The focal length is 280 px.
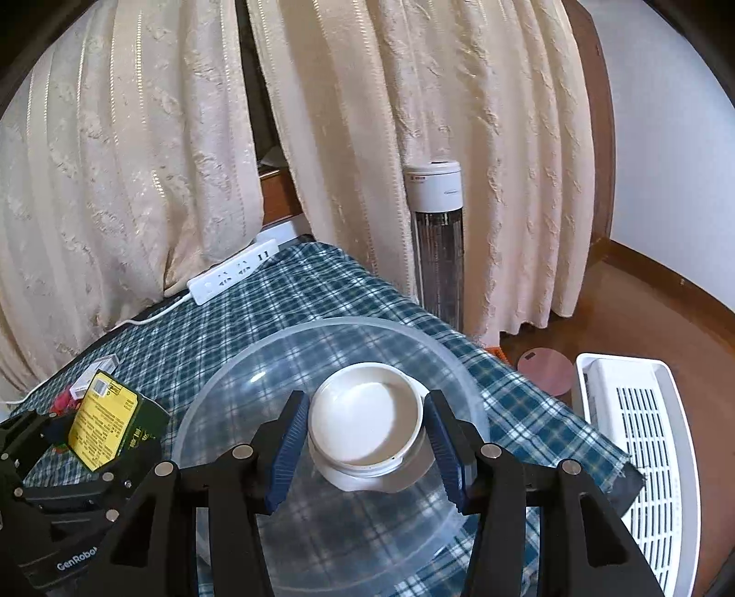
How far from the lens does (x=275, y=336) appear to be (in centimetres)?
25.5

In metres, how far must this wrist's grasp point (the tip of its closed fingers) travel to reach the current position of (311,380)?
0.130

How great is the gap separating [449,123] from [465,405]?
74.0 centimetres

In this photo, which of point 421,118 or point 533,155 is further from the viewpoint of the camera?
point 533,155

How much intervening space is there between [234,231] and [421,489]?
450mm

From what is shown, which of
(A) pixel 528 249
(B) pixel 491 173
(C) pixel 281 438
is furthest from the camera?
(A) pixel 528 249

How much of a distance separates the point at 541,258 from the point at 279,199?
0.981 metres

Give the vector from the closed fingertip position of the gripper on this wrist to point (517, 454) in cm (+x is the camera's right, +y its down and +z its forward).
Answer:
(9.4, 4.8, 2.1)

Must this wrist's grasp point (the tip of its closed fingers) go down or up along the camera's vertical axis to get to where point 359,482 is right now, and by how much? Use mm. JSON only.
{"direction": "down", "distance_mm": 32}

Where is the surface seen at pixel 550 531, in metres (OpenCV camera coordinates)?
(0.049, 0.057, 0.049)

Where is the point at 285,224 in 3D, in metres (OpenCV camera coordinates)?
(-0.185, -0.217, 0.577)

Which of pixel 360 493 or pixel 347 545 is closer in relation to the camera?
pixel 347 545

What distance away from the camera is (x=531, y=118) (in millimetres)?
612

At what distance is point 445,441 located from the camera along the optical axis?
3.37 inches

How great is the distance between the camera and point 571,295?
1105 mm

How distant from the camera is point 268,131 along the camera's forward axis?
0.490 m

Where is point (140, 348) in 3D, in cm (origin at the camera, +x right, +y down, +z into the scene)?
(-39.1, 4.3, 36.5)

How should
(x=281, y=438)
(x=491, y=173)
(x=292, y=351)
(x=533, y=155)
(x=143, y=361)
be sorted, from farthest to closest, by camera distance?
(x=533, y=155)
(x=491, y=173)
(x=143, y=361)
(x=292, y=351)
(x=281, y=438)

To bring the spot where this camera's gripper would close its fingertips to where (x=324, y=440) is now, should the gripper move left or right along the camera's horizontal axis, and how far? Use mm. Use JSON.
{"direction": "left", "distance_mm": 20}

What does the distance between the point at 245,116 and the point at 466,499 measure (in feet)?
1.771

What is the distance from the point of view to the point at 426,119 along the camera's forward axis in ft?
1.855

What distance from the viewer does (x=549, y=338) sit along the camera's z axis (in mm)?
1158

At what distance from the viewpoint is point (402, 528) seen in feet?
0.440

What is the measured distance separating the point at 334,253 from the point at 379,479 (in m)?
0.430

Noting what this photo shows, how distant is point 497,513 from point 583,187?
127.3cm

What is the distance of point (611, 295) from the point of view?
4.257ft

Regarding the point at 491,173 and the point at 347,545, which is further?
the point at 491,173
